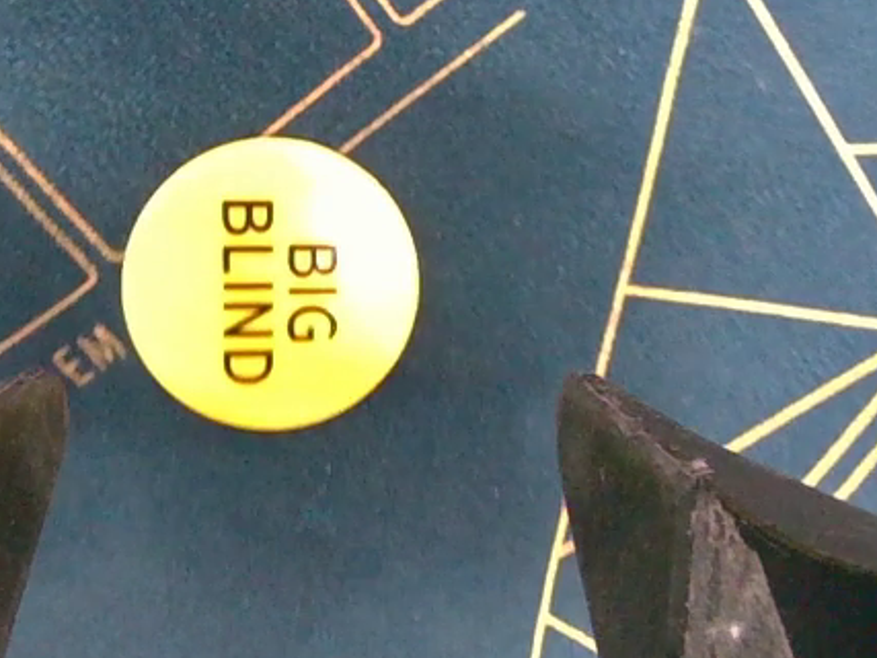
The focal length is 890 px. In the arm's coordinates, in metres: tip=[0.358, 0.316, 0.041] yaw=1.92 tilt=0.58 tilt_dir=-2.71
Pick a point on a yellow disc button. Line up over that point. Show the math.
Yellow disc button: at (274, 272)
Going straight down, the gripper lands at: (307, 376)
Offset right in the image ≈ -0.006 m
Offset up in the image ≈ 0.019 m
Image right, in the arm's axes = (cos(yaw), sin(yaw)) = (cos(1.92), sin(1.92)) = (-0.342, 0.940)
Image up, in the arm's axes = (-sin(yaw), cos(yaw)) = (-0.940, -0.342)
Move = offset right · image right + offset up · image up = -0.006 · (-0.342, 0.940) + 0.019 · (-0.940, -0.342) = (-0.016, -0.012) m
Goal = tip + move = (0.358, 0.316) + (-0.016, -0.012) = (0.342, 0.304) m
Distance to move = √((-0.016)² + (-0.012)²) = 0.02000 m
Lined up already (within 0.02 m)? 0.02000 ≥ 0.02, so no
